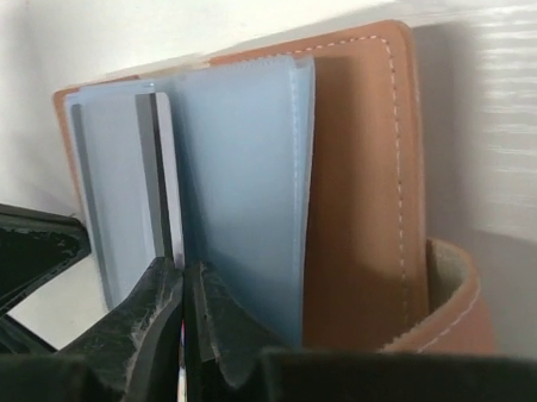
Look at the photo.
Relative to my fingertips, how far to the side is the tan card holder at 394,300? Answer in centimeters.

Right by 4.7 centimeters.

